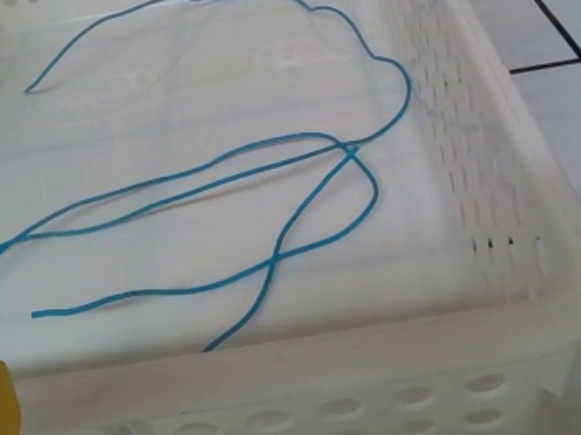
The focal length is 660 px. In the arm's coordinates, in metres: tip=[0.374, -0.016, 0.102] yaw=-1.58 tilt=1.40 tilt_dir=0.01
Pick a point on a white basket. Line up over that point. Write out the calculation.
White basket: pixel (398, 358)
Going straight down, the gripper lands: below the image
Error right in the image ≈ 0.009 m
Error up in the image ≈ 0.013 m
Image right, in the arm's axes = (cos(yaw), sin(yaw)) = (cos(-1.58), sin(-1.58)) = (-0.009, -1.000)
Image up, in the arm's axes = (-sin(yaw), cos(yaw)) = (1.000, -0.009)
Move = error right × image right + error up × image up = 0.009 × (-0.009, -1.000) + 0.013 × (1.000, -0.009) = (0.013, -0.009) m
Target = tip + move = (0.374, -0.016) + (0.013, -0.009) = (0.387, -0.025) m
Distance to move = √(0.013² + (-0.009)²) = 0.016 m
Already lined up (within 0.02 m)? 0.016 < 0.02, so yes
